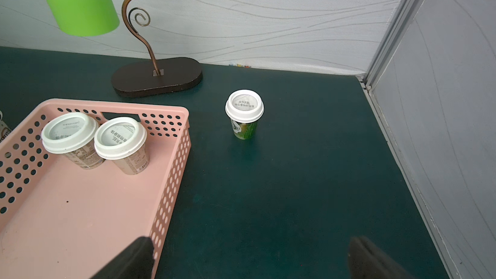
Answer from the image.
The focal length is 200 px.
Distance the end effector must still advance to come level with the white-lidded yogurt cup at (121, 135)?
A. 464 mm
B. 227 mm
B. 227 mm
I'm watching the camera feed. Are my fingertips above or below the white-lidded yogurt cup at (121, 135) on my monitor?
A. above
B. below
B. below
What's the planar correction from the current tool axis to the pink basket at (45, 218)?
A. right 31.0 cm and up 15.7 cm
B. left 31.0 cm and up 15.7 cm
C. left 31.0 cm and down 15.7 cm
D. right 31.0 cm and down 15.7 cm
C. left 31.0 cm and down 15.7 cm
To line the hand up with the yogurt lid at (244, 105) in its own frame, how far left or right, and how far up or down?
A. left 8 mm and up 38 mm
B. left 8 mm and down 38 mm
B. left 8 mm and down 38 mm
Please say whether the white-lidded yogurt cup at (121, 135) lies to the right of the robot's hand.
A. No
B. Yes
A. No
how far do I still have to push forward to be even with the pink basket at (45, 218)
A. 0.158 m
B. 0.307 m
A. 0.158 m
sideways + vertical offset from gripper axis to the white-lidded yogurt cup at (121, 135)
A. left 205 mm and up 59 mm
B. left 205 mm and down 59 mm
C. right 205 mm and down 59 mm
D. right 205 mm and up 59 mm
B. left 205 mm and down 59 mm
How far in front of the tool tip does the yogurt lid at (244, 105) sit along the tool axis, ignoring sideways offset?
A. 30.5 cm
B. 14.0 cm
A. 30.5 cm
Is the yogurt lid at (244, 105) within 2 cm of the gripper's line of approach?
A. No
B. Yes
A. No
